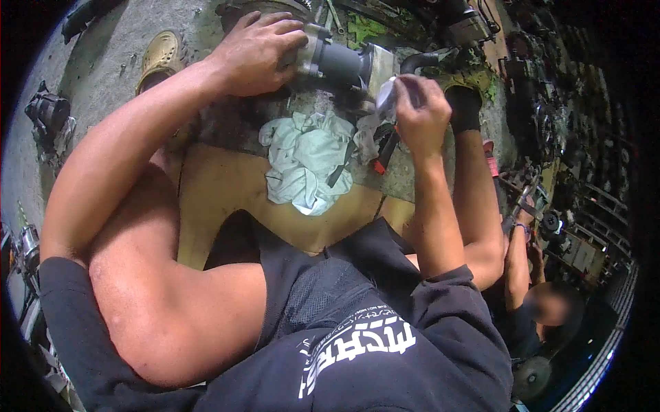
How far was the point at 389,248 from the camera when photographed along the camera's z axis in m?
0.473

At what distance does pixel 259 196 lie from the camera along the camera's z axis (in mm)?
445

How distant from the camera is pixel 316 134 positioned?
40.2 centimetres

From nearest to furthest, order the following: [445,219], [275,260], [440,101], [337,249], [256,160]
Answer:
[440,101] → [445,219] → [275,260] → [256,160] → [337,249]

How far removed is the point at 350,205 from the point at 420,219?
0.211 m

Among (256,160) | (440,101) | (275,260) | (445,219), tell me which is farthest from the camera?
(256,160)

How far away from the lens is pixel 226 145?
39.6 centimetres

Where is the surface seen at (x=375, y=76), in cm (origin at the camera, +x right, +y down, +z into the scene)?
(8.9, -22.7, 29.5)

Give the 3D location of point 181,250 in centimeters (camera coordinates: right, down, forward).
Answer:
(-35.0, 9.5, 43.6)

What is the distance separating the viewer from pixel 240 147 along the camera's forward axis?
15.96 inches

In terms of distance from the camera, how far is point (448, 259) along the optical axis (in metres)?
0.284

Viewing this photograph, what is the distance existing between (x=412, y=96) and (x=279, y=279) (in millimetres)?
353

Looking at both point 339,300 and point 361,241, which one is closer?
point 339,300

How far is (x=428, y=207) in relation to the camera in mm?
289

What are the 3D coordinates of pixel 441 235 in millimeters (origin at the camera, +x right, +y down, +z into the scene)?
(180, 36, 283)

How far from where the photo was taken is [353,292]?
1.052ft

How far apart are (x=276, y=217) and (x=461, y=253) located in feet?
1.276

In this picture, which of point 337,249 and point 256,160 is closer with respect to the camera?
point 256,160

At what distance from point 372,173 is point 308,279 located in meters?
0.289

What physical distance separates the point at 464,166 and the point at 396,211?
0.711ft

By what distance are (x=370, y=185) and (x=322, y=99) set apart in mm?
232

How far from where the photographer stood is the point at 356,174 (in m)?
0.483

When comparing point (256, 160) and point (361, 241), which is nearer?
point (256, 160)
